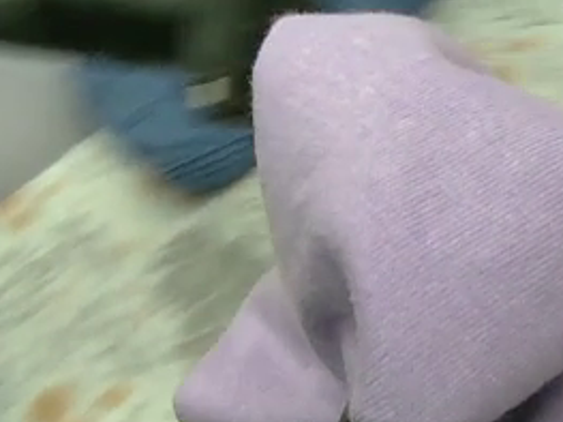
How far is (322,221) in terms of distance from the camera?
11.6cm

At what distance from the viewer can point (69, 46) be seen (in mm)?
392

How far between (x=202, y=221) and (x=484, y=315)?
0.593 metres

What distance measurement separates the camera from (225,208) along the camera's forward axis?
26.95 inches

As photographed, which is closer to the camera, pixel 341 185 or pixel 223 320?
pixel 341 185

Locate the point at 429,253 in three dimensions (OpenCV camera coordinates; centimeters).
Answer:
(1.8, 0.5, 10.4)

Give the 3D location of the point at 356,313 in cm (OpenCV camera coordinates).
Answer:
(1.0, 1.3, 10.8)

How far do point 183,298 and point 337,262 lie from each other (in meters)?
0.537

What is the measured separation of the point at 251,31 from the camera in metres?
0.343

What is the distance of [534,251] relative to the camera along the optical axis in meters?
0.101

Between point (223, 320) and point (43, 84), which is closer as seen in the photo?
point (223, 320)

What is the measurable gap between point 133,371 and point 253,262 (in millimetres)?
115

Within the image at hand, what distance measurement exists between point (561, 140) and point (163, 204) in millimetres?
631

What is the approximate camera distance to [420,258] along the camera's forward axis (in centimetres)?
10.4

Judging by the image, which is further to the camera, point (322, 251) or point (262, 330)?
point (262, 330)

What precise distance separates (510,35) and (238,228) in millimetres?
263

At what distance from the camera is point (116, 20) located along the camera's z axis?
0.380 m

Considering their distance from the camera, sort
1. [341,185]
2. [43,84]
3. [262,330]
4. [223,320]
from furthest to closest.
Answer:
1. [43,84]
2. [223,320]
3. [262,330]
4. [341,185]

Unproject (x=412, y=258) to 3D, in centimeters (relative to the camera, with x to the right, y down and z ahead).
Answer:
(1.6, 0.6, 10.5)

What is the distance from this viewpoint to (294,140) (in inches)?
4.90

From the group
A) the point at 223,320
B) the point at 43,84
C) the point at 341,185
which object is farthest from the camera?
the point at 43,84

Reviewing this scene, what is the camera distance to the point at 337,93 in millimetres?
122

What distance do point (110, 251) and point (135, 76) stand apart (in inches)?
6.69
